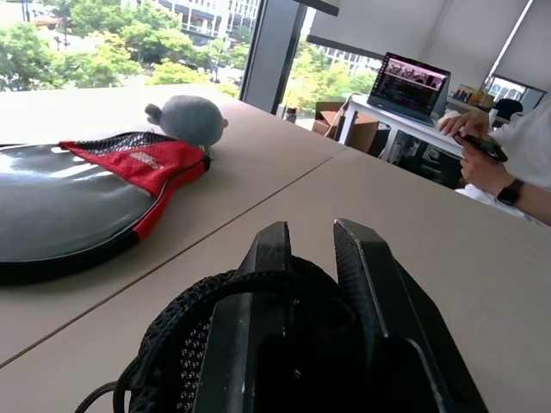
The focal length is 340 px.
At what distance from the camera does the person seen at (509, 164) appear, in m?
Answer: 0.839 metres or so.
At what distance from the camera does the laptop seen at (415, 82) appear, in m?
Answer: 1.464 metres or so.
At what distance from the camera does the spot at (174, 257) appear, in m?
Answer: 0.274 metres or so.
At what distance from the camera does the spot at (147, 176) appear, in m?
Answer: 0.336 metres or so.
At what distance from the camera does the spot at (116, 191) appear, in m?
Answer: 0.306 metres or so.
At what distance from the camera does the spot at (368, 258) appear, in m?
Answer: 0.073 metres or so.
